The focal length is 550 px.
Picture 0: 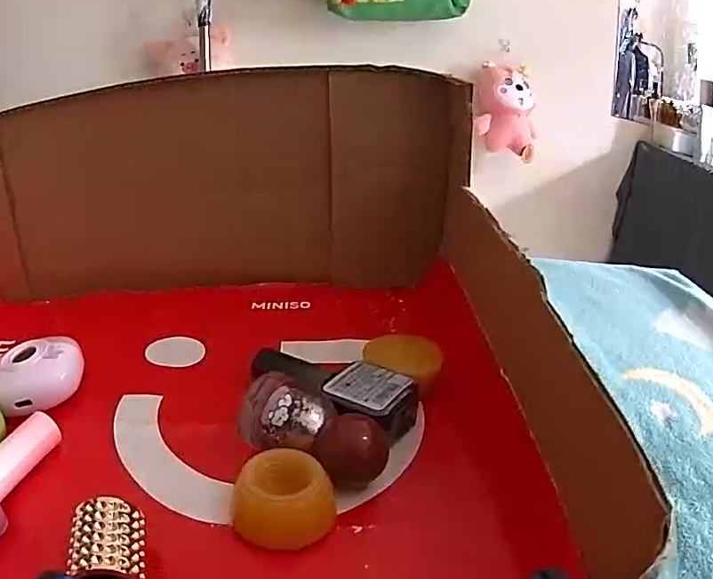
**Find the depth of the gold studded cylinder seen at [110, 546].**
~13.3 cm

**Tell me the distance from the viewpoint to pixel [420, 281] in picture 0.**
~34.7 cm

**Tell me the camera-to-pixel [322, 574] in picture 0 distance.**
~15.6 cm

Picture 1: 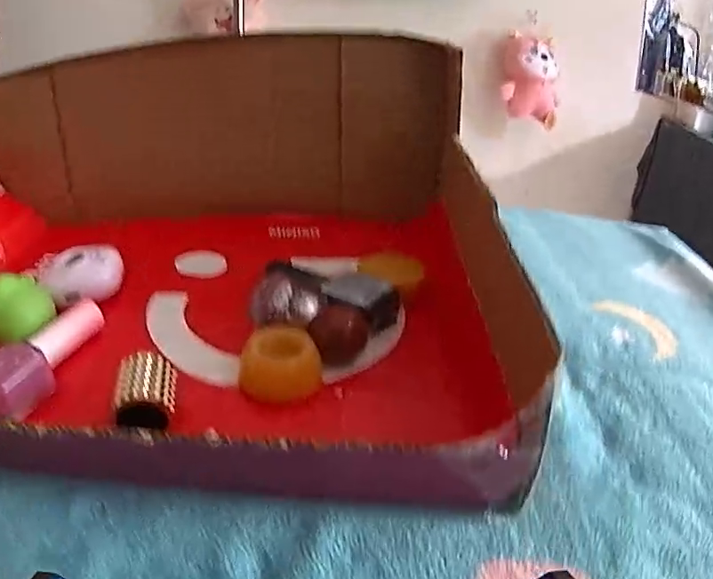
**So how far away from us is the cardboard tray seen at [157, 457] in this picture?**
~16.1 cm

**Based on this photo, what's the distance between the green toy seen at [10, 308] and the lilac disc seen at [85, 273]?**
~5.2 cm

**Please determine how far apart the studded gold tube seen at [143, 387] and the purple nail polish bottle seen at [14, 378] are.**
~6.7 cm

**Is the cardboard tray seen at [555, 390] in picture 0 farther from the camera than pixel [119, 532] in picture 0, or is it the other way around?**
the cardboard tray seen at [555, 390] in picture 0

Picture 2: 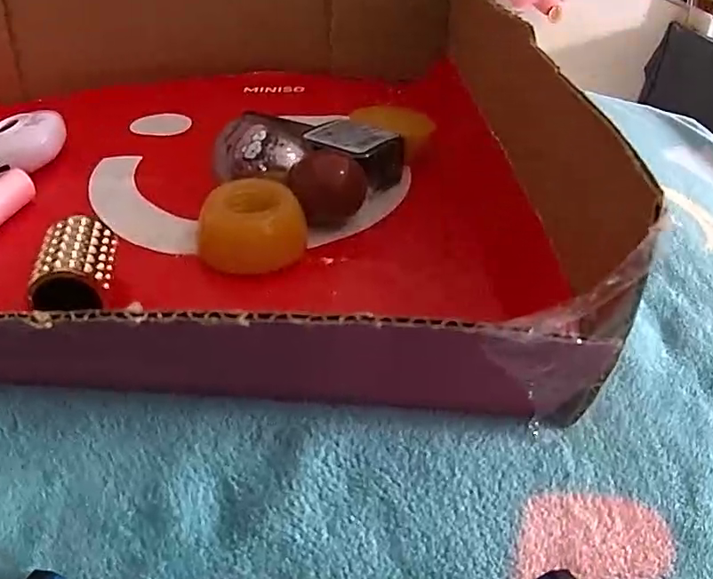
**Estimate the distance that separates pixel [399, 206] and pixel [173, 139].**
~12.1 cm

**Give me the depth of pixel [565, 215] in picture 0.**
~149.1 cm

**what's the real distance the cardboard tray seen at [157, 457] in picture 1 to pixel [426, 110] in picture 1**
~28.9 cm

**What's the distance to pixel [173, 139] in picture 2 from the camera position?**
~25.2 cm

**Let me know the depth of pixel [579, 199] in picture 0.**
~147.3 cm

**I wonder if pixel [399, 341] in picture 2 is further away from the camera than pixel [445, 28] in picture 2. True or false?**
false

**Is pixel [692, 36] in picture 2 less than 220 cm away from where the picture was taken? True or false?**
true

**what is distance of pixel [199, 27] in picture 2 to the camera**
~30.4 cm

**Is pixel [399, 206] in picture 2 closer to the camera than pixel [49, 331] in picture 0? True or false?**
true

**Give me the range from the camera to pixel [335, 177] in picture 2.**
~18.3 cm

